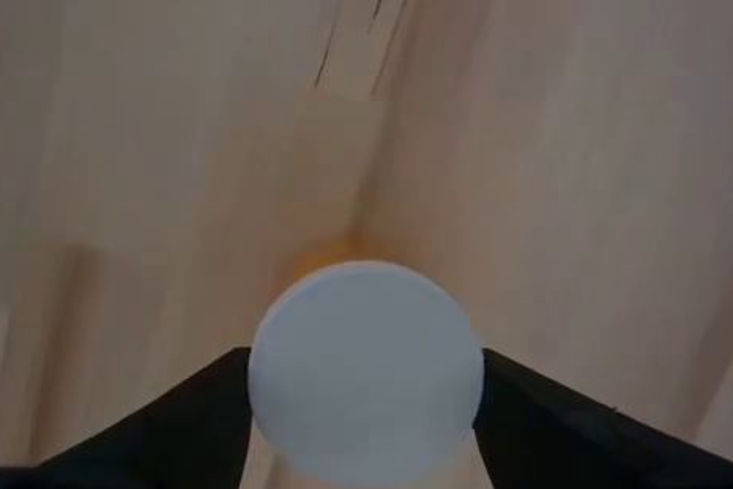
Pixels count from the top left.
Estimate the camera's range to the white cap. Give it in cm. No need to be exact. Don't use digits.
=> ten centimetres
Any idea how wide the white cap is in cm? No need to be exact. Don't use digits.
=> four centimetres
